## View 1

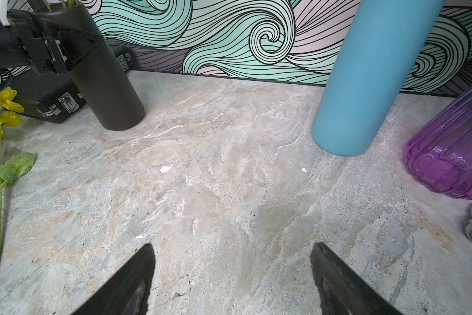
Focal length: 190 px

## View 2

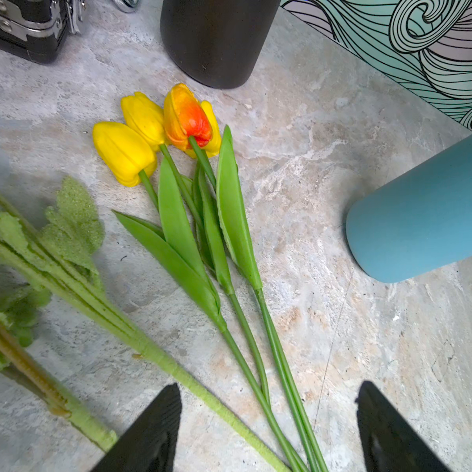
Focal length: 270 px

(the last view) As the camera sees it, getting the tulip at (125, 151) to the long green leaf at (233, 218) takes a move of 7.4 cm to the right, 4.3 cm down and 2.2 cm forward.
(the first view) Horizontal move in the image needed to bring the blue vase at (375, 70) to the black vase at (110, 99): left.
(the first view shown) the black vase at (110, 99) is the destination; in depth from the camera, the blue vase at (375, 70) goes farther
